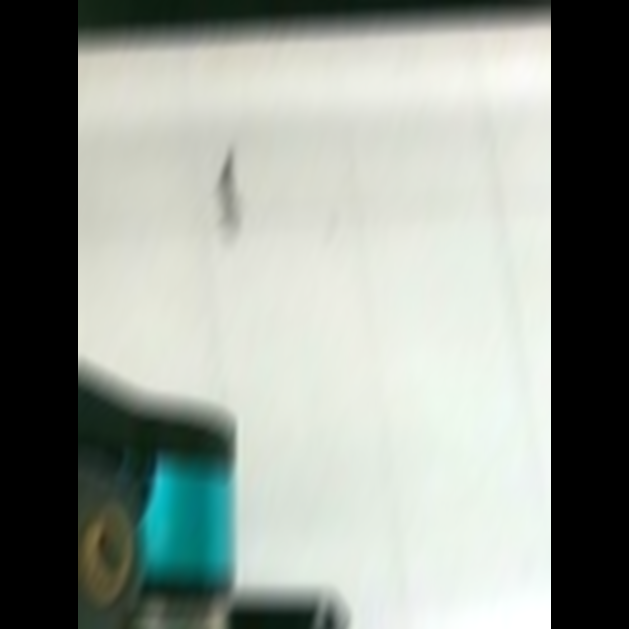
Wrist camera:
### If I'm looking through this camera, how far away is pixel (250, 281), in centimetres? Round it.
14 cm

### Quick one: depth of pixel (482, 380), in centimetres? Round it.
14 cm

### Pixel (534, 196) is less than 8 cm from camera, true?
No

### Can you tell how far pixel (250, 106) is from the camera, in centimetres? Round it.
15 cm

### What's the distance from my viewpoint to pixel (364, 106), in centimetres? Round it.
15 cm

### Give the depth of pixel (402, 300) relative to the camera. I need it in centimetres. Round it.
14 cm

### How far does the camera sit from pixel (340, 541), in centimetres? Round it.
13 cm

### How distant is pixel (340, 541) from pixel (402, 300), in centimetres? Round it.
3 cm

